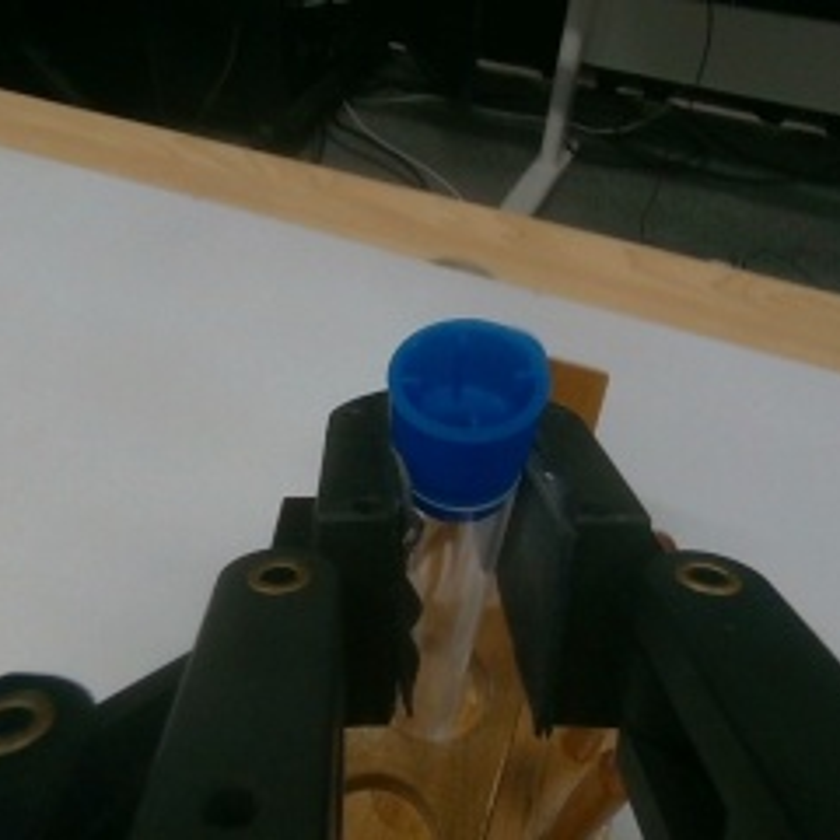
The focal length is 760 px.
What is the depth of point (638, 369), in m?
0.342
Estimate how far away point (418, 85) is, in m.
2.041
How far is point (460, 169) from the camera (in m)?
1.736
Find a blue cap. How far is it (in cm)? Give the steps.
Pixel: (470, 369)
Edge pixels: (393, 418), (537, 418)
Span in the image = 537 - 393 = 144 px
True span ≈ 1.3 cm
Distance = focal length × true span / span in the image = 760 × 1.3 / 144 = 6.9 cm
